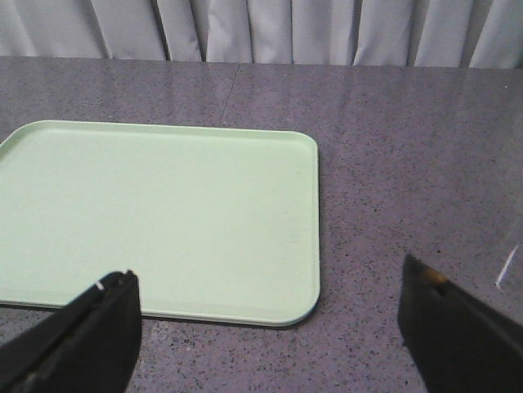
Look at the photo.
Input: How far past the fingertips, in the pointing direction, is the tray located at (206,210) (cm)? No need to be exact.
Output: 27cm
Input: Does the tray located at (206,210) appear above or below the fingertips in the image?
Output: Above
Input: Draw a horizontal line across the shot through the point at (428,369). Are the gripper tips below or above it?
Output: Above
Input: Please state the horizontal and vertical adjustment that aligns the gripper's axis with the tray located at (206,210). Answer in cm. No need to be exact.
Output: Left: 6cm; down: 9cm
